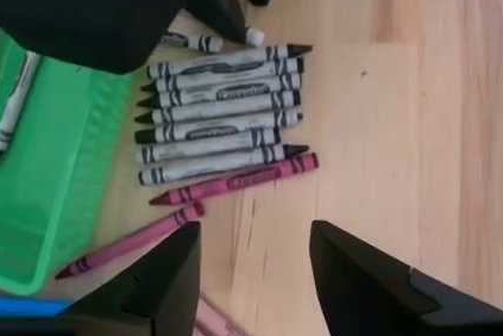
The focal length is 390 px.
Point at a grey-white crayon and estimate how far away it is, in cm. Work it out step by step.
Pixel: (258, 137)
Edge pixels: (135, 156), (279, 135)
Size in pixels = sqrt((279 - 135)^2 + (156 - 135)^2) = 146 px
Physical size ≈ 7.9 cm
Distance = focal length * physical size / size in pixels = 390 * 7.9 / 146 = 21.1 cm
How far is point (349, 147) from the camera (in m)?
0.201
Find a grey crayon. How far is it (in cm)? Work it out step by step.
Pixel: (195, 130)
Edge pixels: (136, 138), (302, 116)
Size in pixels = sqrt((302 - 136)^2 + (138 - 116)^2) = 167 px
Physical size ≈ 9.1 cm
Distance = focal length * physical size / size in pixels = 390 * 9.1 / 167 = 21.3 cm
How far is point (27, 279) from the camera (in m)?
0.162
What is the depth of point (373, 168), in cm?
19.7
